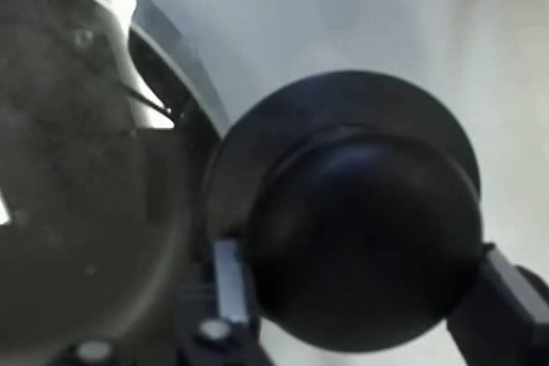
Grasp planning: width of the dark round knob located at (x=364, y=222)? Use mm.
43 mm
